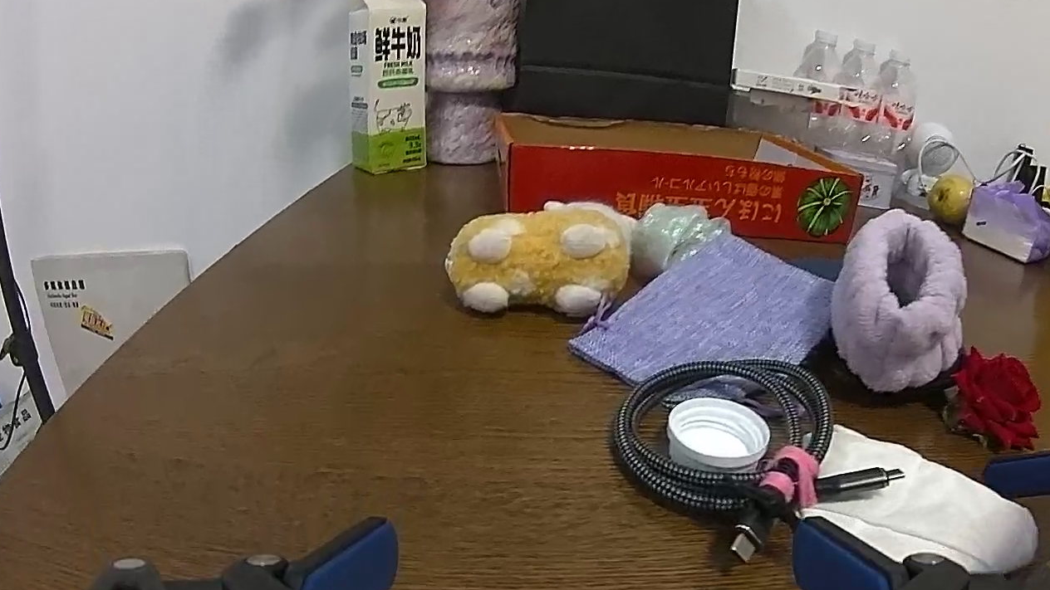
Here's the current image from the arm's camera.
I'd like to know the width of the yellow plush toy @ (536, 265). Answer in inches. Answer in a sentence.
Measured across, the yellow plush toy @ (536, 265) comes to 2.2 inches.

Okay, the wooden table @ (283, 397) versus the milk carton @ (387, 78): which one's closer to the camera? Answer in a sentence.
Depth-wise, of the wooden table @ (283, 397) and the milk carton @ (387, 78), the nearer is the wooden table.

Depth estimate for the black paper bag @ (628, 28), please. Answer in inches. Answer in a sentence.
The image puts the black paper bag @ (628, 28) at a depth of 25.6 inches.

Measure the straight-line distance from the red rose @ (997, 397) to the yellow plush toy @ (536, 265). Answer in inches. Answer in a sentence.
The red rose @ (997, 397) and the yellow plush toy @ (536, 265) are 10.0 inches apart.

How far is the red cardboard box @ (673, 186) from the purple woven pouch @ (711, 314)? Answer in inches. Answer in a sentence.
Taking depth into account, the red cardboard box @ (673, 186) and the purple woven pouch @ (711, 314) are 7.9 inches apart.

